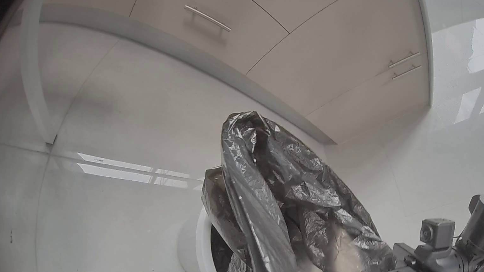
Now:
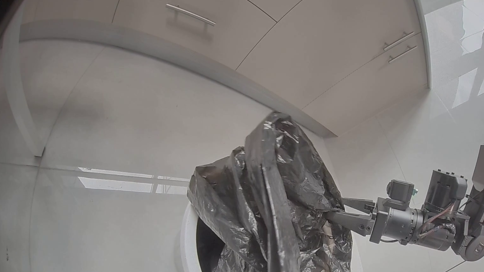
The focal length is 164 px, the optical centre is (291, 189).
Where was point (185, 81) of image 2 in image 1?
[197, 81]
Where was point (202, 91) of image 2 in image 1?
[211, 92]
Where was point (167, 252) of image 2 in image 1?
[171, 243]
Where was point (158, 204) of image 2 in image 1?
[165, 198]
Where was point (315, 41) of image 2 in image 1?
[324, 54]
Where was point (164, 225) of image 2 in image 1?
[170, 218]
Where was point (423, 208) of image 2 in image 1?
moved
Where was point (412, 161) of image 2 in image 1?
[407, 174]
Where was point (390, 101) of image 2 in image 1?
[391, 115]
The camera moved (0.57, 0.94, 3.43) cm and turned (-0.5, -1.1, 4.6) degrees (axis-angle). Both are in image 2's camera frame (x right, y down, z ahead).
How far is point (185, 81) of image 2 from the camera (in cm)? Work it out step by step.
Match in image 1: (197, 81)
Lens distortion: too large to triangulate
Depth ≈ 45.1 cm
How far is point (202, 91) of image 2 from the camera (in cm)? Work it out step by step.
Match in image 1: (211, 92)
Lens distortion: too large to triangulate
Depth ≈ 49.4 cm
